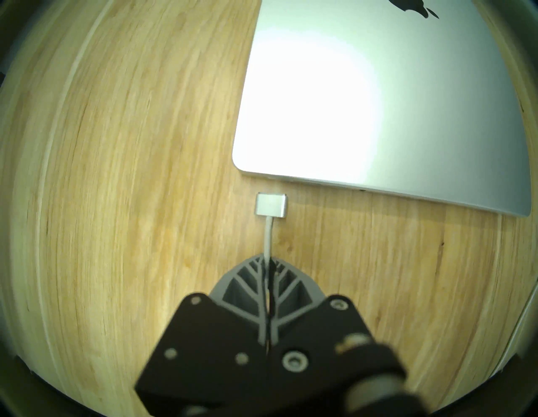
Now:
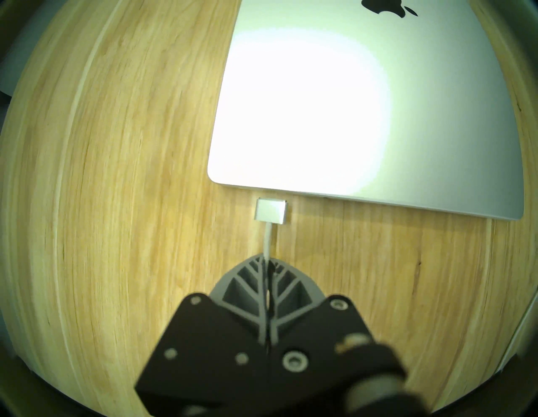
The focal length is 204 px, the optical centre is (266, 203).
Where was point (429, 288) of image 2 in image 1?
[450, 270]
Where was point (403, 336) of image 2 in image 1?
[425, 319]
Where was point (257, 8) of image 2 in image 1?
out of view
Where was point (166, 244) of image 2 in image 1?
[173, 217]
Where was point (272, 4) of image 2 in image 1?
out of view
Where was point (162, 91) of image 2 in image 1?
[177, 51]
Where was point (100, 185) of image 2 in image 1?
[97, 149]
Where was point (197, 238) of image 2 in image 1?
[211, 211]
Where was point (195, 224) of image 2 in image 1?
[209, 195]
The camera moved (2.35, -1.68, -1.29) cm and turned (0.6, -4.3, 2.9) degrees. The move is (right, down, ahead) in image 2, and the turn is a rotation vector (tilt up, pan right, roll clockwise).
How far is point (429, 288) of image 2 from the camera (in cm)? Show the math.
Match in image 1: (450, 270)
Lens distortion: too large to triangulate
Depth ≈ 11.6 cm
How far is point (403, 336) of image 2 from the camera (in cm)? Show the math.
Match in image 1: (425, 319)
Lens distortion: too large to triangulate
Depth ≈ 11.6 cm
